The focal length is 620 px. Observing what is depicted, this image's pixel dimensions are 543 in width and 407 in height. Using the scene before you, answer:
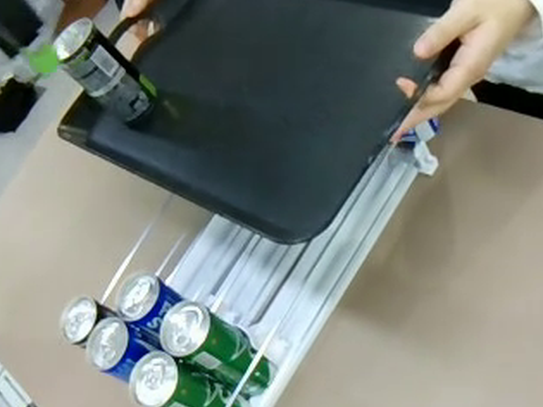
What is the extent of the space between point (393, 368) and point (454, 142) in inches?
10.42

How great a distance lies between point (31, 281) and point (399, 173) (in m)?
0.575

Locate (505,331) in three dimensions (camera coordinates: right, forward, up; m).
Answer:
(0.215, 0.543, -0.118)

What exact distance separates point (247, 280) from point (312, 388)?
0.508ft

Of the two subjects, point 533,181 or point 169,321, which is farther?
point 533,181

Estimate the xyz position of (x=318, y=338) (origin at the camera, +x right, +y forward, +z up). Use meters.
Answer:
(0.046, 0.632, -0.138)

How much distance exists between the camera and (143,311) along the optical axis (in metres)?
0.570

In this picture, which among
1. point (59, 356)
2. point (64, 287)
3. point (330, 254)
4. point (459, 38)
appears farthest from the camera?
point (64, 287)

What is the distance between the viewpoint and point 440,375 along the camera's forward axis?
1.811ft

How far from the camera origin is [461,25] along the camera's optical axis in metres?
0.455

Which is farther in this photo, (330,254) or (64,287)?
(64,287)

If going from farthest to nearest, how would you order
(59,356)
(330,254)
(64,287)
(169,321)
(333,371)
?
(64,287) > (59,356) > (330,254) > (333,371) > (169,321)

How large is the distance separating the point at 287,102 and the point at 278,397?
29.3cm

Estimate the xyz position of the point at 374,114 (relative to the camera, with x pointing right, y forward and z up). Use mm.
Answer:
(85, 519, 75)

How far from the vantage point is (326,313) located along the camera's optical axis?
637mm

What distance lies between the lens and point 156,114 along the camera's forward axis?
0.665m

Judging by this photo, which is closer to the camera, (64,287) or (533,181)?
(533,181)

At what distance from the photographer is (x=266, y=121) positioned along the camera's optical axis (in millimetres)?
579

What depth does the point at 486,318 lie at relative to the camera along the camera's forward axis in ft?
1.834

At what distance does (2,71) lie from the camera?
2991mm

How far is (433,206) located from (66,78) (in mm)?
2655

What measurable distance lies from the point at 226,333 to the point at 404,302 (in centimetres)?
18.1

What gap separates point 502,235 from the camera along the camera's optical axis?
1.950 ft
